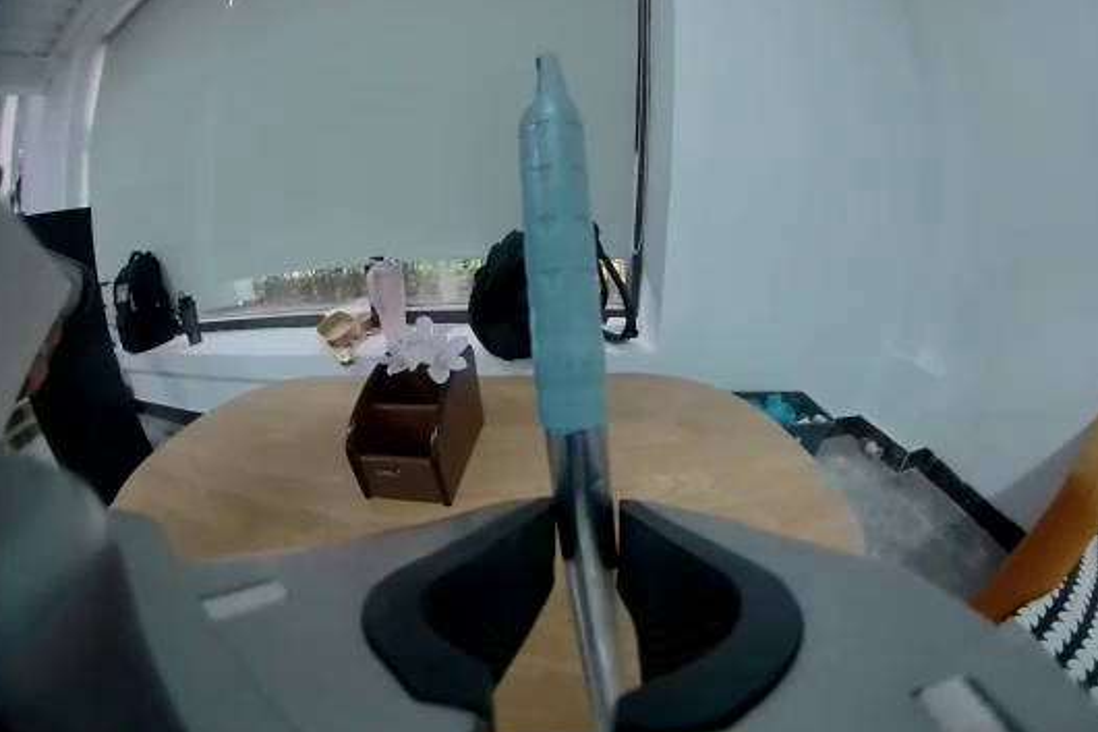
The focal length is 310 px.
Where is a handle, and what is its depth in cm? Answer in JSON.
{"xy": [556, 200], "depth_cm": 8.5}
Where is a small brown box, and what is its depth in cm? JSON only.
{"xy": [413, 428], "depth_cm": 29.0}
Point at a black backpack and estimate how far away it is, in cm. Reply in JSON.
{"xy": [496, 310], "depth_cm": 74.5}
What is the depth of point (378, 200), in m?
0.829
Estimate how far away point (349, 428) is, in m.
0.261
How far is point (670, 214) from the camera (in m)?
0.721
